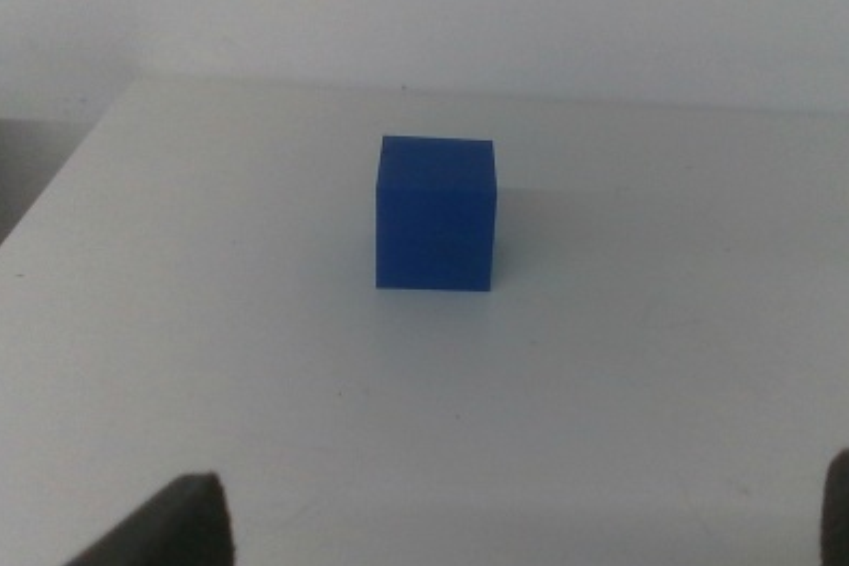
Robot, how far forward along the approach axis is the blue cube @ (437,217) from your fingertips? Answer: 29.6 centimetres
sideways offset the blue cube @ (437,217) vs gripper Answer: left by 3.2 centimetres
